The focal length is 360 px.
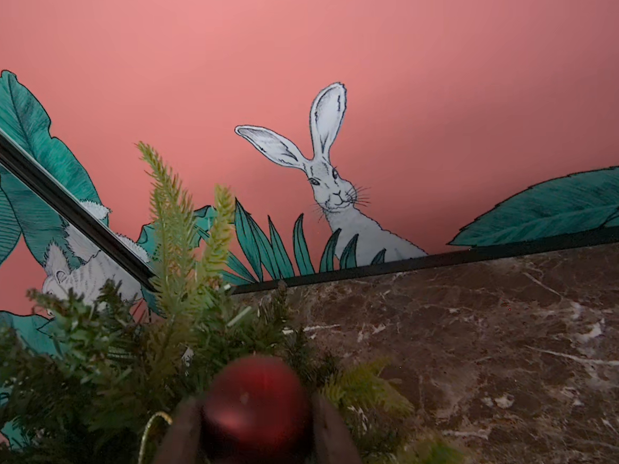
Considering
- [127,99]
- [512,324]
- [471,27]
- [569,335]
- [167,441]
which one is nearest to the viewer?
[167,441]

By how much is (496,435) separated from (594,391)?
0.305 feet

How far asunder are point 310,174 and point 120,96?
0.985 ft

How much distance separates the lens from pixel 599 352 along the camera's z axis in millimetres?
400

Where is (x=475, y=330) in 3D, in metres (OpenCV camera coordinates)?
(0.188, 0.106, 0.465)

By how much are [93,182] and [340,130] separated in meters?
0.49

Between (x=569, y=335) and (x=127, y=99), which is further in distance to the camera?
(x=127, y=99)

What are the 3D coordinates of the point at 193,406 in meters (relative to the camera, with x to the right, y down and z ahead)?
(-0.028, 0.039, 0.084)

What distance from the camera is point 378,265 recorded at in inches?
23.40

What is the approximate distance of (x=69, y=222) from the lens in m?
0.68

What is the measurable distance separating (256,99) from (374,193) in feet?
0.65

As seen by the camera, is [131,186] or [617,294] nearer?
[617,294]

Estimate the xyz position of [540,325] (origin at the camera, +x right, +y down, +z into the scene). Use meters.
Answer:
(0.241, 0.091, 0.437)

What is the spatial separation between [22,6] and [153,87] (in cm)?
19.9

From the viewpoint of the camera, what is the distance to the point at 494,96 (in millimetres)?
394

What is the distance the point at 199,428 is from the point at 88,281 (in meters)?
0.77

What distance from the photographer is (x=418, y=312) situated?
511mm

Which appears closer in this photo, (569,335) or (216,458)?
(216,458)

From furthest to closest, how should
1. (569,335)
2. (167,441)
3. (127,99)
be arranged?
(127,99)
(569,335)
(167,441)

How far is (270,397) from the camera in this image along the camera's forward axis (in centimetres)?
8.0

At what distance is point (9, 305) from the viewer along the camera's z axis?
0.57 m

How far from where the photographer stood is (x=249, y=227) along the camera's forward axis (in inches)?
24.33

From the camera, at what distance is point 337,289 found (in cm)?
60.2
